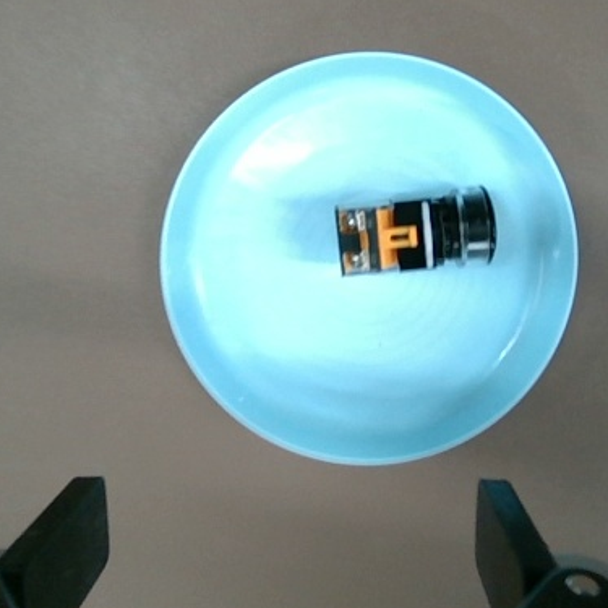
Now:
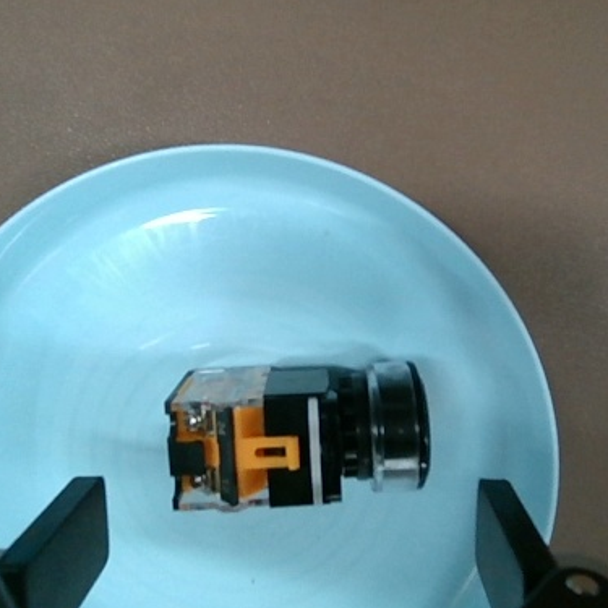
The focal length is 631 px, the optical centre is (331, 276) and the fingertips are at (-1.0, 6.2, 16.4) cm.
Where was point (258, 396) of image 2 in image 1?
[389, 204]
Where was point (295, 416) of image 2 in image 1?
[414, 214]
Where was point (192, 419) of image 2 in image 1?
[350, 220]
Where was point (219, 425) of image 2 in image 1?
[368, 222]
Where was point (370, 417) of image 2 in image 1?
[459, 217]
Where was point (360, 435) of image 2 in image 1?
[453, 227]
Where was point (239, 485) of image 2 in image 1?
[381, 258]
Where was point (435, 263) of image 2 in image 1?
[493, 123]
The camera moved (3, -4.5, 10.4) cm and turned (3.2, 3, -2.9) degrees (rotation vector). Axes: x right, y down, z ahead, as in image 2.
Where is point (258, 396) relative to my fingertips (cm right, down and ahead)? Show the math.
In image 1: (389, 204)
Lens distortion: small
Without the rotation = (389, 204) rotated by (-3.2, -3, 2.9) degrees = (358, 242)
Shift in y = 242 − 396 = -154 px
Pixels from centre = 242 − 276 = -34 px
Depth = (focal length × move down − pixels from centre × move ahead) / shift = (631 × (-4.5) − (-34) × 10.4) / (-154) = (-2839.5 − (-353.6)) / (-154) = -2485.9 / (-154) = 16.1 cm
Right of the camera = (x − centre x) × depth / focal length = (258 − 331) × 16.1 / 631 = -1.9 cm
Down from the camera = (y − centre y) × depth / focal length = (396 − 276) × 16.1 / 631 = 3.1 cm
From the fingertips = (right, down, depth) − fingertips = (-1.9, 3.1, 16.1) − (-1.0, 6.2, 16.4) = (-0.9, -3.1, -0.3) cm
Between the fingers? no
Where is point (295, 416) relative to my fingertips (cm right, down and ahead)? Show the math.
In image 1: (414, 214)
Lens distortion: small
Without the rotation = (414, 214) rotated by (-3.2, -3, 2.9) degrees = (382, 253)
Shift in y = 253 − 416 = -163 px
Pixels from centre = 253 − 276 = -23 px
Depth = (focal length × move down − pixels from centre × move ahead) / shift = (631 × (-4.5) − (-23) × 10.4) / (-163) = (-2839.5 − (-239.2)) / (-163) = -2600.3 / (-163) = 16.0 cm
Right of the camera = (x − centre x) × depth / focal length = (295 − 331) × 16.0 / 631 = -0.9 cm
Down from the camera = (y − centre y) × depth / focal length = (416 − 276) × 16.0 / 631 = 3.5 cm
From the fingertips = (right, down, depth) − fingertips = (-0.9, 3.5, 16.0) − (-1.0, 6.2, 16.4) = (0.1, -2.7, -0.4) cm
Between the fingers? no
